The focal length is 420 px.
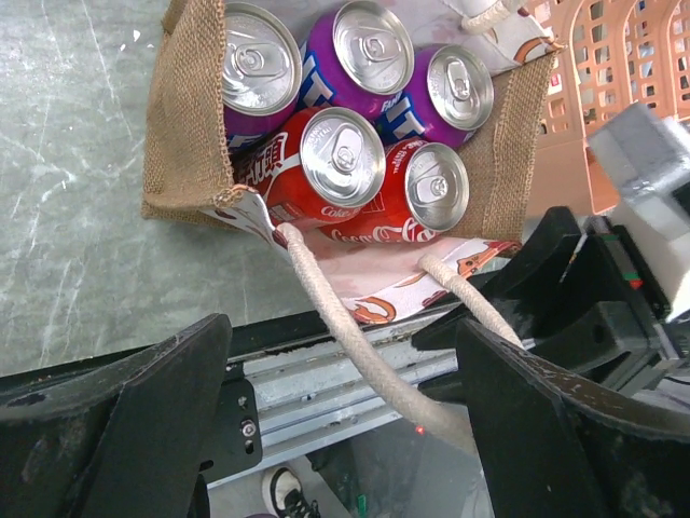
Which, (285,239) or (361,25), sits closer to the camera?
(285,239)

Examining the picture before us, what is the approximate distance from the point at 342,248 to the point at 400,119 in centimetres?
10.5

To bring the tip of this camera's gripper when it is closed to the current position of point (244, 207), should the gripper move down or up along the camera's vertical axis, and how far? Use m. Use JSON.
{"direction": "up", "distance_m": 0.042}

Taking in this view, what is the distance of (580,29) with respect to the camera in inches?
16.45

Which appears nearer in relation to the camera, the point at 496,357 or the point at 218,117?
the point at 496,357

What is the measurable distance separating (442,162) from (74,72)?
0.787 ft

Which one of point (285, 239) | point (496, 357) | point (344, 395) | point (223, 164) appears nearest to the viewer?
point (496, 357)

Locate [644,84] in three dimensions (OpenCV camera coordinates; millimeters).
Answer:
(327, -193, 454)

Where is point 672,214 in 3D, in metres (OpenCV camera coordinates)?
(0.125, -0.018, 0.159)

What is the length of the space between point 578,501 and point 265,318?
28.5 centimetres

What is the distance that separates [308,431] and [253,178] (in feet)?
0.73

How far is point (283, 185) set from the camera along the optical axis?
0.22 m

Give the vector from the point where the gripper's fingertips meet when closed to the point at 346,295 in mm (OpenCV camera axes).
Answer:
(0, 1, 100)

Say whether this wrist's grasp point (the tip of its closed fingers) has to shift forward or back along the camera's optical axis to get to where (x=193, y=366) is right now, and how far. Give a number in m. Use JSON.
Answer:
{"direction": "back", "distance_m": 0.047}

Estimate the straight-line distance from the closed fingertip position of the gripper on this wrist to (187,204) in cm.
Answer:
10.0

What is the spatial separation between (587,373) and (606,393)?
0.424 ft

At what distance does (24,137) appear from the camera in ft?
0.84

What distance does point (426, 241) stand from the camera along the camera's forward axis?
28.6 cm

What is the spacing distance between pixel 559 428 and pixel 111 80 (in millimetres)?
316

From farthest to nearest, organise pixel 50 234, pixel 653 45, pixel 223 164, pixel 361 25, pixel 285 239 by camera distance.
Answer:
pixel 653 45 > pixel 50 234 > pixel 361 25 > pixel 285 239 > pixel 223 164

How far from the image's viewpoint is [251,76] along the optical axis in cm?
20.3

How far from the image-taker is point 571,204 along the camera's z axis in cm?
39.3

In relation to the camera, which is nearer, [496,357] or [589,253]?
[496,357]

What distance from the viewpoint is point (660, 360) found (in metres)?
0.17

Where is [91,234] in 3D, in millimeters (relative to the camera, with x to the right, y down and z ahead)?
(-166, -18, 275)

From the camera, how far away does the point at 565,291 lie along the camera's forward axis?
8.84 inches

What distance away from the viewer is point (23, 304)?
261 mm
